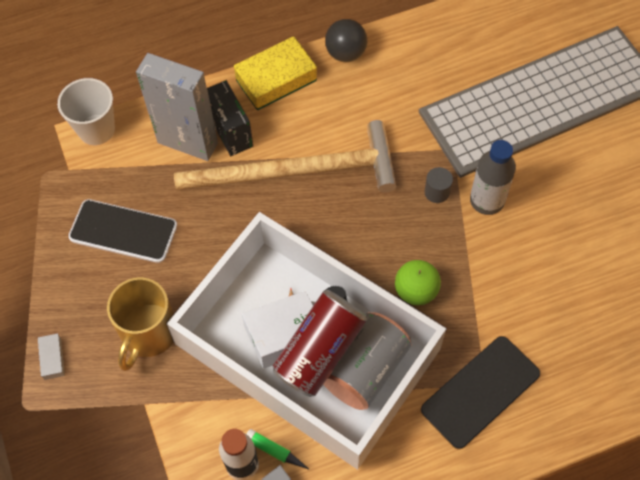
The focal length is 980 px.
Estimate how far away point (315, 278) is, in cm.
137.4
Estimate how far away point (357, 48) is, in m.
1.498
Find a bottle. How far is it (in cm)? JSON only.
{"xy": [493, 178], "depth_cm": 133.0}
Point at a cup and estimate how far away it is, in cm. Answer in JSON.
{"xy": [88, 107], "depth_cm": 148.6}
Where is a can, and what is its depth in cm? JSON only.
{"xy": [368, 361], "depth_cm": 124.1}
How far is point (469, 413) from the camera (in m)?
1.278
